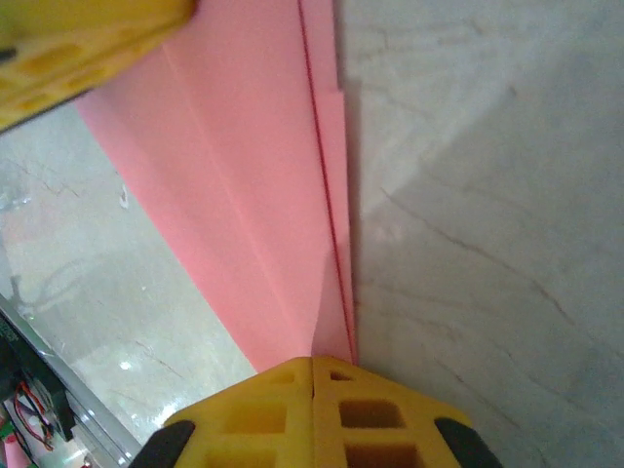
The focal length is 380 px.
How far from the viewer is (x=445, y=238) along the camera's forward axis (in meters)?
0.062

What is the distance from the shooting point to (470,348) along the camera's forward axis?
6.6cm

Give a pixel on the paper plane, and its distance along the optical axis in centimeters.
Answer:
(254, 195), 8.4 centimeters

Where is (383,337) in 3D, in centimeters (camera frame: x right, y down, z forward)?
(1.5, 2.1, 7.7)

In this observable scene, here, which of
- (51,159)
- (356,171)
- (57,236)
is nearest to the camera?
(356,171)

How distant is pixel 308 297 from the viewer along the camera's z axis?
0.085 meters

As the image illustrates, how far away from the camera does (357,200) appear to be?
0.229 ft

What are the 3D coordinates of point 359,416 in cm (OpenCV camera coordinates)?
(1.0, 3.4, 7.2)

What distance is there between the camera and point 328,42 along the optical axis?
0.202ft

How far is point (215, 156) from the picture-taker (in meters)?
0.088

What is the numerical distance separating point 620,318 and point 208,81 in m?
0.082

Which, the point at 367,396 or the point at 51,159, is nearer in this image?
the point at 367,396

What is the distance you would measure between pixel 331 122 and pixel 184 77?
40 mm

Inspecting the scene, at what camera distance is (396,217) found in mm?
66

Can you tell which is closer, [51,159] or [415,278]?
[415,278]

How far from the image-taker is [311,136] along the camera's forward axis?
6.9 cm

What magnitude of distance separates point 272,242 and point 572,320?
0.185 feet

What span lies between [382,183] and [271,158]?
24 mm
